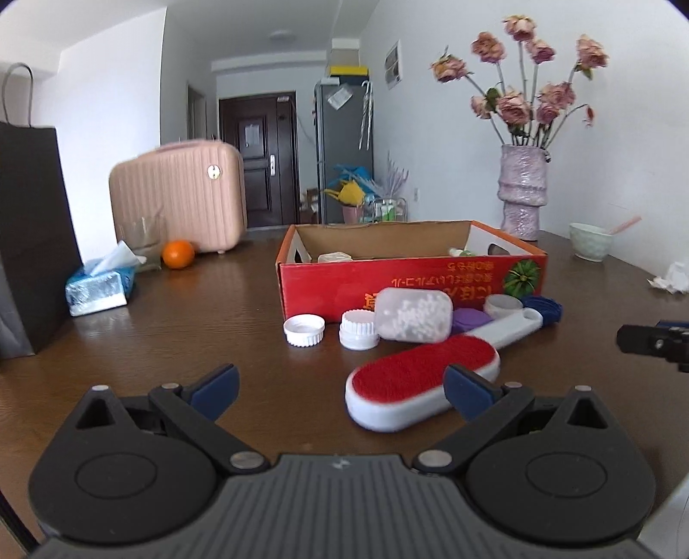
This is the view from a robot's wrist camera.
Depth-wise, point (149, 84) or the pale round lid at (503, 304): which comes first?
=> In the depth comparison of point (149, 84) and the pale round lid at (503, 304), the closer one is the pale round lid at (503, 304).
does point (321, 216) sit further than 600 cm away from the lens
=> No
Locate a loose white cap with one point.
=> (303, 330)
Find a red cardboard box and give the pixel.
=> (409, 279)
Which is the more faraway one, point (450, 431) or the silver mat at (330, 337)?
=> I'd need a view that shows the silver mat, and this one doesn't.
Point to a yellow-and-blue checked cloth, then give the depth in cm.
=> I can't tell, because I don't see any yellow-and-blue checked cloth.
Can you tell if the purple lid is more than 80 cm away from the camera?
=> No
